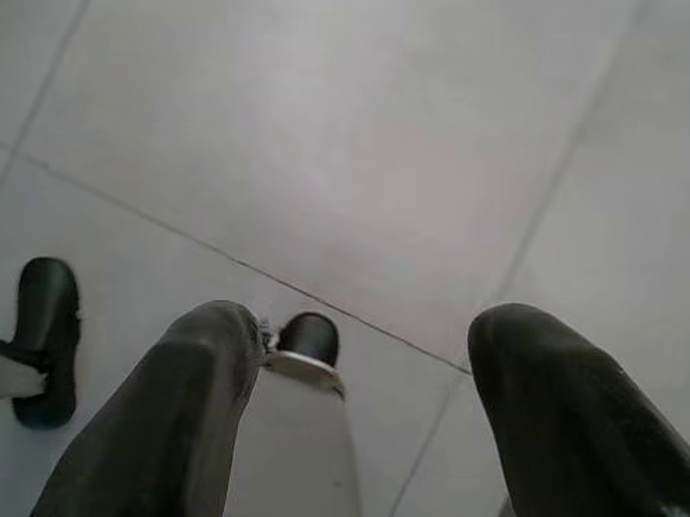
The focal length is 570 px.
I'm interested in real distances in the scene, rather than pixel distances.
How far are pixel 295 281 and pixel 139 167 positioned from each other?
0.701 ft

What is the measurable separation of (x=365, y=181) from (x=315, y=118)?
0.087 metres

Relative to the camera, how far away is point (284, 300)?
2.012 ft

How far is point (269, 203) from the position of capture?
611mm

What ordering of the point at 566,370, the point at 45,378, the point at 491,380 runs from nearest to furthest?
the point at 566,370 < the point at 491,380 < the point at 45,378

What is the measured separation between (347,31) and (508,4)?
0.564 ft

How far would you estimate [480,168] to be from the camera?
1.996 feet

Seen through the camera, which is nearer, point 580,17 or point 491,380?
point 491,380

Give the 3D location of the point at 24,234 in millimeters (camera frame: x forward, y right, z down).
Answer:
(610, -360, -28)

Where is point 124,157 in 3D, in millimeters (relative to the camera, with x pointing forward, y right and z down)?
(610, -244, -112)

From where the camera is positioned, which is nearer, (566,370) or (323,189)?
(566,370)

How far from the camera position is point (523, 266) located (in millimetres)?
612

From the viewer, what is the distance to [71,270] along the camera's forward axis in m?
0.613

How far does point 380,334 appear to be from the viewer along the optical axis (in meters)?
0.612

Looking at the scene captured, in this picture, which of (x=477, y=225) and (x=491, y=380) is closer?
(x=491, y=380)

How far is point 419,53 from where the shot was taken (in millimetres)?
605

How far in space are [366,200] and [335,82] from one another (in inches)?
5.16

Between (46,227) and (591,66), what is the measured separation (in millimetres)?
618

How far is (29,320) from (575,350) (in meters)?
0.637

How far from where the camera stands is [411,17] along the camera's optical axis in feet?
1.979

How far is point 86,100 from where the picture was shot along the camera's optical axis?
1.996 feet

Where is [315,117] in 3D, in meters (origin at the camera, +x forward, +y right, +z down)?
(0.607, -0.032, -0.152)

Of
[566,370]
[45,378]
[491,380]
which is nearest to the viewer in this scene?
[566,370]
